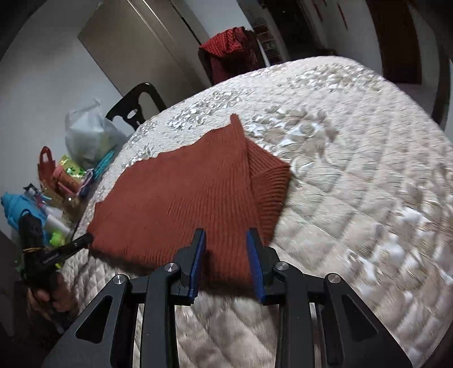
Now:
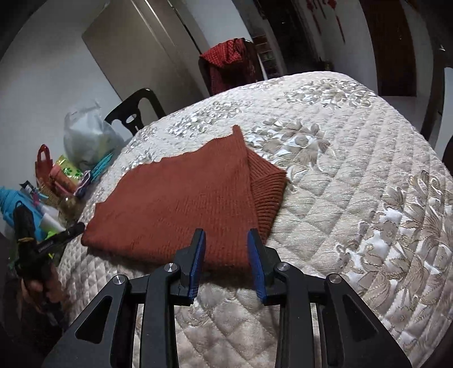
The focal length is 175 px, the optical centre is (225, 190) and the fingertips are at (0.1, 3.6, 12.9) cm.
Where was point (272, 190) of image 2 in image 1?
[274, 187]
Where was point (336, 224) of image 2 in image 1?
[347, 226]
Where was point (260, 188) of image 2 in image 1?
[261, 184]
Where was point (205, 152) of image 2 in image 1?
[202, 144]
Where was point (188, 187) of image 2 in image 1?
[186, 183]
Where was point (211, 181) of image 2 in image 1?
[210, 176]
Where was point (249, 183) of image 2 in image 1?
[248, 178]
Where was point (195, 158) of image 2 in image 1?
[193, 152]
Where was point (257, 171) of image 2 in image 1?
[258, 165]
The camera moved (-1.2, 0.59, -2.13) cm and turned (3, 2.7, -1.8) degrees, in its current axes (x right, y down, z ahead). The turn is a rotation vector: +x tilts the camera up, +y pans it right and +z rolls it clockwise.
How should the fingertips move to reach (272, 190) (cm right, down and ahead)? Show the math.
Same point in image 1: (274, 187)
Lens distortion: small
With the camera's turn undone = (274, 187) rotated by (-3, -2.7, 1.8) degrees = (265, 198)
Disparity in y = 198 - 190 = 8 px, too small to triangulate
Depth by eye ~ 17.1 cm
Right of the camera ~ 4.8 cm
Down from the camera ~ 0.0 cm
Offset = (right, down, depth) - fingertips = (4.8, 0.0, 17.1) - (0.1, 3.6, 12.9) = (4.7, -3.6, 4.2) cm
Is that point where the fingertips would close? no
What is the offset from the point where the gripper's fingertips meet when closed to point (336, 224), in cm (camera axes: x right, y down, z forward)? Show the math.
Same point in image 1: (347, 226)
Lens distortion: too large to triangulate
Depth by eye ~ 13.1 cm
Right of the camera ~ 10.0 cm
Down from the camera ~ 3.0 cm
Offset = (right, down, depth) - fingertips = (10.0, 3.0, 13.1) - (0.1, 3.6, 12.9) = (9.9, -0.6, 0.2) cm
Is that point where the fingertips would close? no
